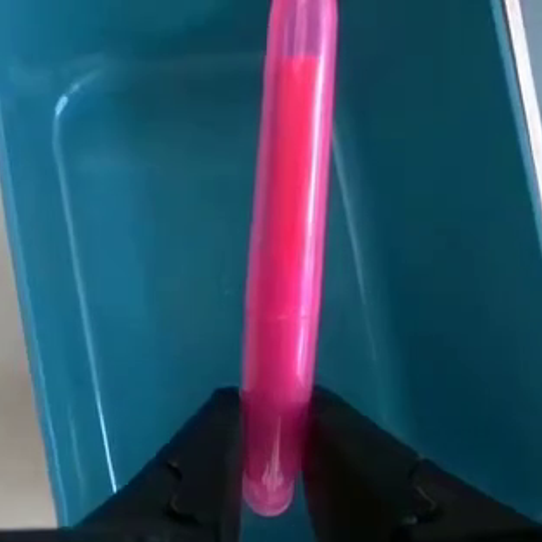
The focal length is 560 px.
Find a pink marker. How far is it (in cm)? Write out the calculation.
Pixel: (284, 260)
Edges: (250, 255), (325, 260)
Size in the image = √((325 − 250)² + (260 − 255)²) = 75 px
Actual size ≈ 1.2 cm
Depth = focal length × actual size ÷ size in the image = 560 × 1.2 ÷ 75 = 9.0 cm
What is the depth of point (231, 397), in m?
0.100
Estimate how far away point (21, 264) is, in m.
0.152
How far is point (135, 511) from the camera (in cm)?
6.1
